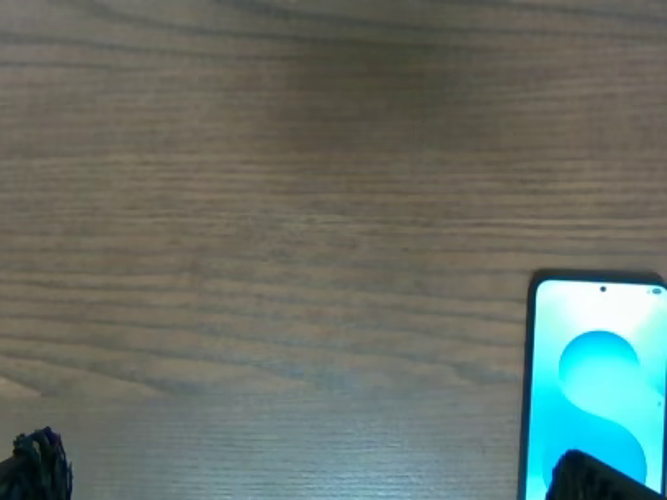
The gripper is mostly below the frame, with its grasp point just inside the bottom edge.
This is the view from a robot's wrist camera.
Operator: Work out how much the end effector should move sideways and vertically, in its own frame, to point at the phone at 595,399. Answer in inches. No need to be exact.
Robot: It's 6 inches to the right and 4 inches down.
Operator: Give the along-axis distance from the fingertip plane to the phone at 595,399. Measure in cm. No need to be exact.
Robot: Approximately 16 centimeters.
